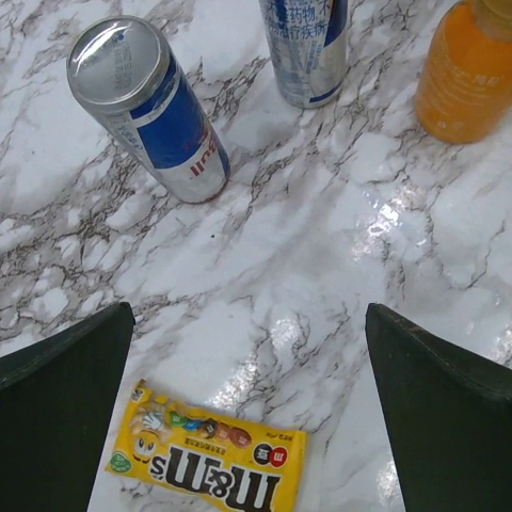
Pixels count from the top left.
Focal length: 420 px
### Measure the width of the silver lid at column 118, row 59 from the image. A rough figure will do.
5 centimetres

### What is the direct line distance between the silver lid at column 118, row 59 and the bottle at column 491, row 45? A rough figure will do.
19 centimetres

